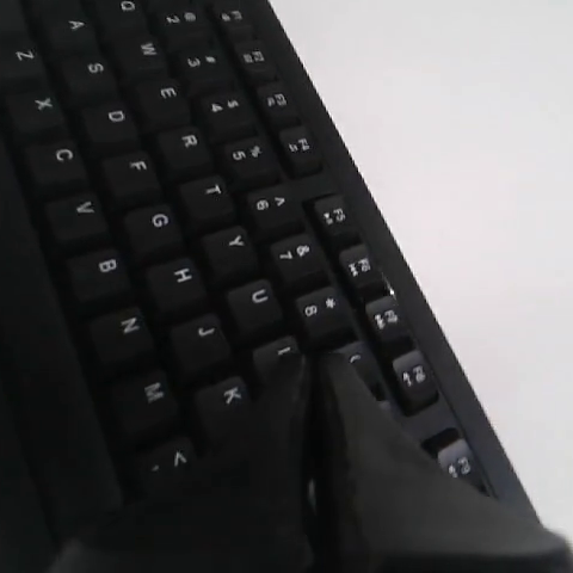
fingertip-to-keyboard at (156, 226) lateral offset (cm): left: 4.6
the keyboard at (156, 226) axial distance ahead of gripper (cm): 7.0
the keyboard at (156, 226) offset above or below gripper aim (wrist camera) (cm): up: 2.2
